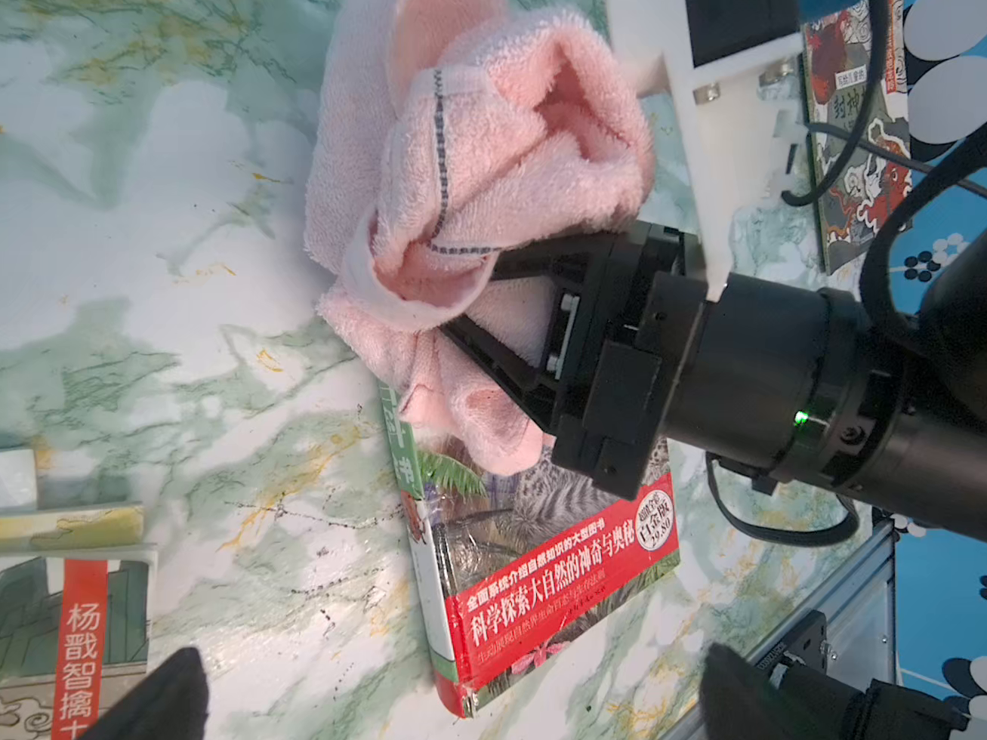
1. which direction in depth does the fluffy pink cloth at (482,148) travel to get to the book at (532,551): farther from the camera or closer to it?
A. farther B. closer
A
2. are your jaws left of the book at (532,551)?
A. No B. Yes
B
3. is the robot hand on the right or left of the fluffy pink cloth at (482,148) in this shot?
A. left B. right
A
4. The fluffy pink cloth at (482,148) remains still. In the picture, must the book at (532,551) travel down or up to get to it?
A. down B. up
B
